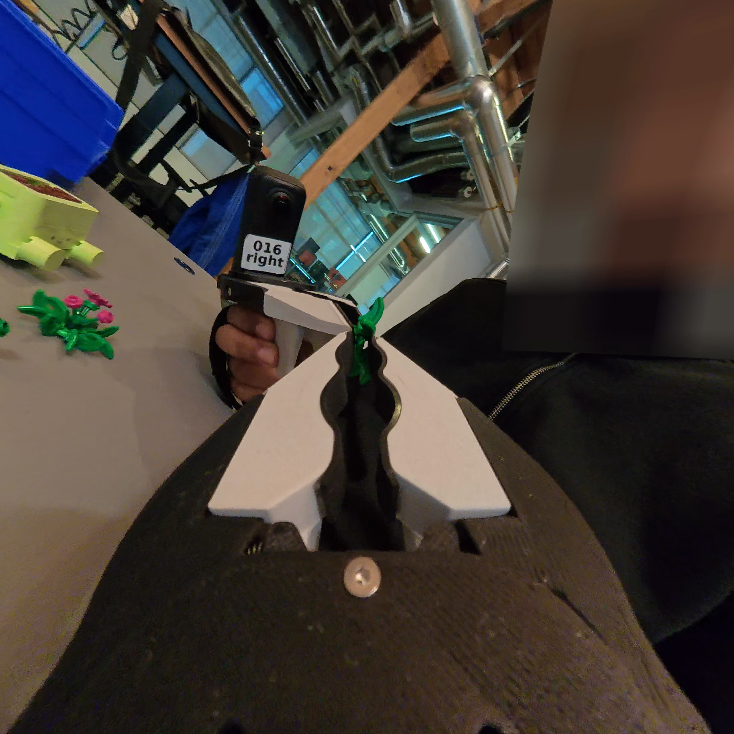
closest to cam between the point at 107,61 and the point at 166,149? the point at 166,149
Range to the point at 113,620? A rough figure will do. 2 in
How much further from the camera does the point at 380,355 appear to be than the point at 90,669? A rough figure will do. 3 in
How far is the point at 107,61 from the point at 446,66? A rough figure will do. 203 in
